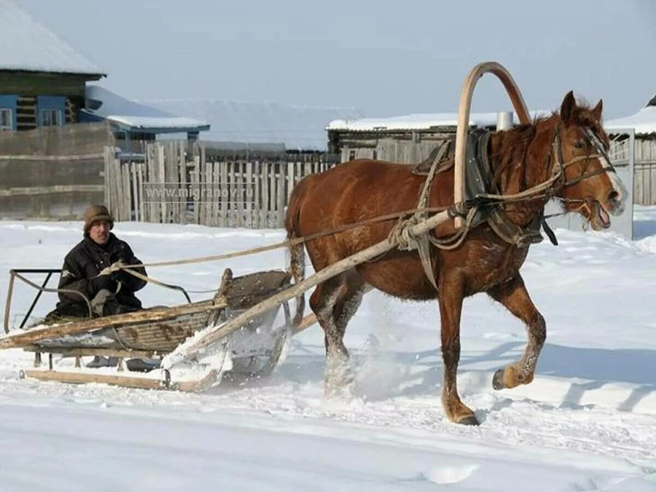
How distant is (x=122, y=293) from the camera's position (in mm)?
8617

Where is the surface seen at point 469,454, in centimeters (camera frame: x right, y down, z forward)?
(71, 104, 552)

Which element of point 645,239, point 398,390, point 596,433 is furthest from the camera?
point 645,239

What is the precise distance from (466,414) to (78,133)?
1866 cm

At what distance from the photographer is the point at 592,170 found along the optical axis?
256 inches

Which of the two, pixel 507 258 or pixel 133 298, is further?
pixel 133 298

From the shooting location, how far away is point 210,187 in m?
21.9

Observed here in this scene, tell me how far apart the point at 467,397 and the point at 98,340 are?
8.80 feet

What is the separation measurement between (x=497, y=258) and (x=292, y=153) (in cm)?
2514

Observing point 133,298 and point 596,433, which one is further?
point 133,298

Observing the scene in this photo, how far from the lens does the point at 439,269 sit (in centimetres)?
710

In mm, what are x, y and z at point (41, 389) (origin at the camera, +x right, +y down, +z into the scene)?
(-1979, 990, 7613)

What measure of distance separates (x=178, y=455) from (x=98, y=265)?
12.2 ft

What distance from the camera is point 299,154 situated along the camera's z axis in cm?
2775

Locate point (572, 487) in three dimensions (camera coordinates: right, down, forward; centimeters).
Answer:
(106, 104, 477)

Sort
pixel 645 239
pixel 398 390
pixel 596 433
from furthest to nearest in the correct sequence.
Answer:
pixel 645 239 > pixel 398 390 > pixel 596 433

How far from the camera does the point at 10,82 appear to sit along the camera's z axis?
3203cm

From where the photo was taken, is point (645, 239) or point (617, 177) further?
point (645, 239)

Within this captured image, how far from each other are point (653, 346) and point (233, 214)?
42.0 ft

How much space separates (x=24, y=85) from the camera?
32281mm

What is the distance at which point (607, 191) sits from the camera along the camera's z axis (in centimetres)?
639

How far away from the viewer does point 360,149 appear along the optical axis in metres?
21.2

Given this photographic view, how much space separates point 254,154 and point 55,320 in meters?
17.0
